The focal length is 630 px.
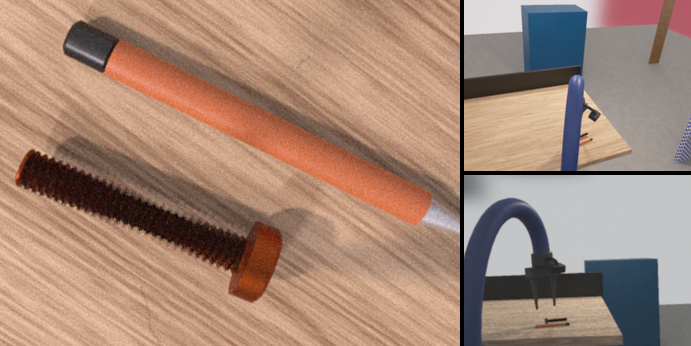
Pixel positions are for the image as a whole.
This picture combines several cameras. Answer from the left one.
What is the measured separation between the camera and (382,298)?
201mm

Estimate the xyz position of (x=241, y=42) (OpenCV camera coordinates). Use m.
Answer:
(0.003, -0.037, 0.180)

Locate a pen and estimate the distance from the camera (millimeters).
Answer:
(259,128), 176 millimeters

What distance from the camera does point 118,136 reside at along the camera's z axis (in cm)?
18.9

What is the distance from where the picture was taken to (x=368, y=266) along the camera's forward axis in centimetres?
19.8

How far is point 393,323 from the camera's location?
0.203 meters

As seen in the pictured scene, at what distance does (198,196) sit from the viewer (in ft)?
0.635

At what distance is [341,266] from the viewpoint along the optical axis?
0.651 ft

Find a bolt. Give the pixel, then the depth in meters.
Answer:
(202, 240), 0.181 meters

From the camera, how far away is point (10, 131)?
19.0 cm

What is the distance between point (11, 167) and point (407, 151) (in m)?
0.119

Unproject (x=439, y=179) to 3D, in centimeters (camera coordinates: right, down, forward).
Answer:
(6.2, 0.2, 18.9)

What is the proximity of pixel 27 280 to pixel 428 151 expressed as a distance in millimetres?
131

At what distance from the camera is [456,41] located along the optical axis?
0.178 meters
